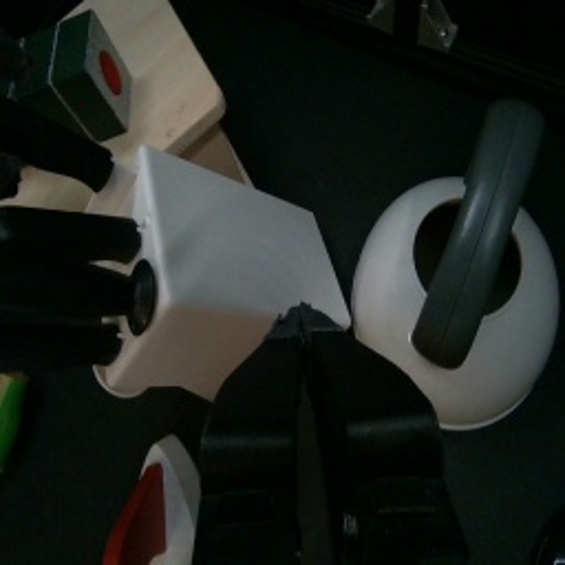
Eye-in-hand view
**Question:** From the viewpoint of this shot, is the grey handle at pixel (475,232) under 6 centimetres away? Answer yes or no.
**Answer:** No

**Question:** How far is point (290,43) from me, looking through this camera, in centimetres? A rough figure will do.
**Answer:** 36 centimetres

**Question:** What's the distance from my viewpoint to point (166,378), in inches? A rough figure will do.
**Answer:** 7 inches

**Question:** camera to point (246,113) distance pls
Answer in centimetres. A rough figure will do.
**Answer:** 35 centimetres

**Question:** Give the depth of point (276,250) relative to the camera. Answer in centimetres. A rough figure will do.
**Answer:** 21 centimetres

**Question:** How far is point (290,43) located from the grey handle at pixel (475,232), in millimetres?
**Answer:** 289 millimetres

